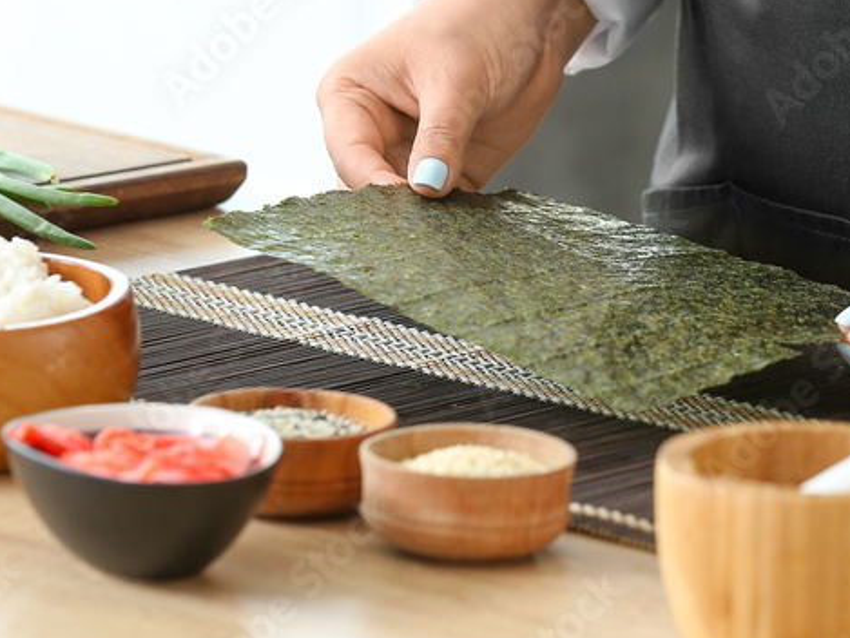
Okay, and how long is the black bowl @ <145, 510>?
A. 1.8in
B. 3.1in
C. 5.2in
B

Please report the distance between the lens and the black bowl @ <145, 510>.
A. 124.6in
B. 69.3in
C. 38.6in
C

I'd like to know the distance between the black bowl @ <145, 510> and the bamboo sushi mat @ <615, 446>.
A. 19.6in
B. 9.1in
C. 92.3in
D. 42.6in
B

